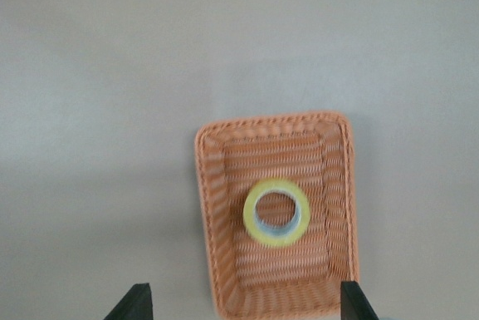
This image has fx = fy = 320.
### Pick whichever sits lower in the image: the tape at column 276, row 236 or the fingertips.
the fingertips

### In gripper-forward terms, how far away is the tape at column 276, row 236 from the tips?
around 374 mm

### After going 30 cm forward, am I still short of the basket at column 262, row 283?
yes

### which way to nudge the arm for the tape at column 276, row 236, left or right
right

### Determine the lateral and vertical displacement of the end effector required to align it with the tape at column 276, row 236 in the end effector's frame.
right 28 mm, then down 96 mm

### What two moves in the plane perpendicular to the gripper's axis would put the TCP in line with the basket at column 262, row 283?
right 5 mm, then down 195 mm

